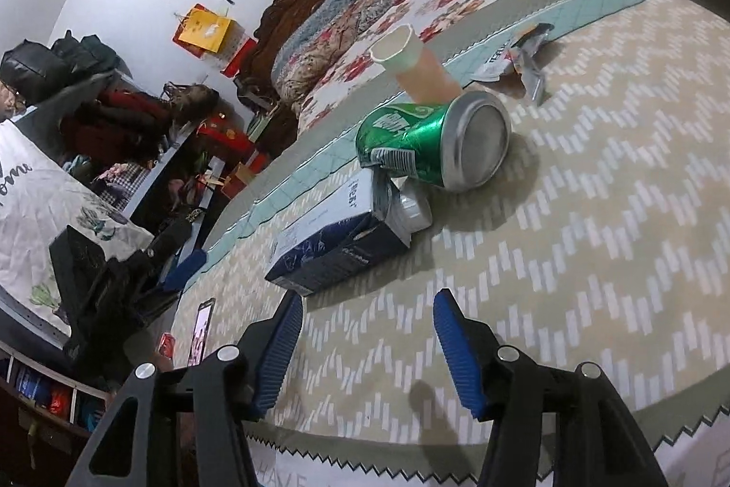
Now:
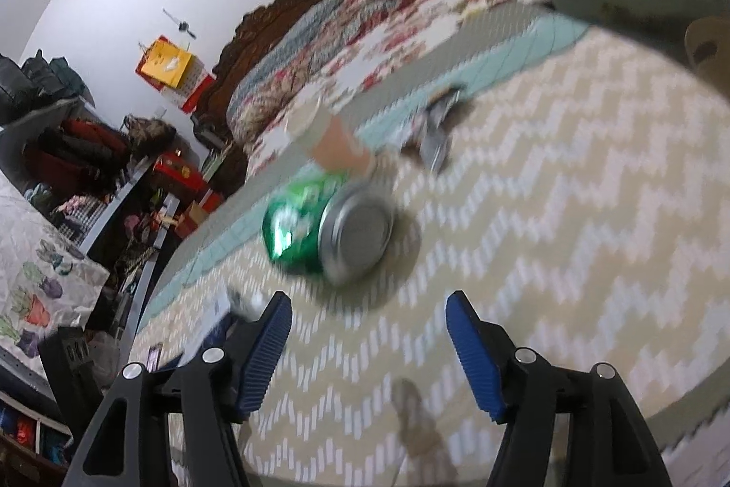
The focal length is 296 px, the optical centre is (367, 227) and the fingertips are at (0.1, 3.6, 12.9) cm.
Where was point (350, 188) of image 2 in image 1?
[471, 95]
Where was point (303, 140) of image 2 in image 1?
[396, 65]
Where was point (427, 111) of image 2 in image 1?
[517, 46]
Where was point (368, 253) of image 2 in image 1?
[480, 171]
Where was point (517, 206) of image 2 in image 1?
[626, 135]
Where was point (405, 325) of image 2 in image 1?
[529, 251]
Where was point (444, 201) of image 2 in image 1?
[551, 129]
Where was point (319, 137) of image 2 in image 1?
[412, 62]
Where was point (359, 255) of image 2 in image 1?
[474, 171]
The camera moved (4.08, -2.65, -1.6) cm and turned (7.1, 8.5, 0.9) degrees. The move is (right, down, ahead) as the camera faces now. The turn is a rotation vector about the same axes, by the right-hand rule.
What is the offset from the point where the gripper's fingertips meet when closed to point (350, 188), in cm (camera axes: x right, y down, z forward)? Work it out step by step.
Same point in image 1: (471, 95)
Lens distortion: too large to triangulate
Depth ≈ 16.5 cm
Right of the camera = (x - centre x) · depth / focal length = (350 - 367) · 16.5 / 296 = -0.9 cm
Down from the camera = (y - centre y) · depth / focal length = (188 - 227) · 16.5 / 296 = -2.2 cm
From the fingertips = (right, down, depth) - fingertips = (-0.9, -2.2, 16.5) - (0.1, 3.6, 12.9) = (-1.0, -5.8, 3.6) cm
Between the fingers? no
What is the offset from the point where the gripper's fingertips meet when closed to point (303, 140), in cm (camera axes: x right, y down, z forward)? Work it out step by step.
Same point in image 1: (396, 65)
Lens distortion: too large to triangulate
Depth ≈ 22.4 cm
Right of the camera ≈ -5.0 cm
Down from the camera ≈ -6.9 cm
From the fingertips = (right, down, depth) - fingertips = (-5.0, -6.9, 22.4) - (0.1, 3.6, 12.9) = (-5.1, -10.5, 9.5) cm
Between the fingers? no
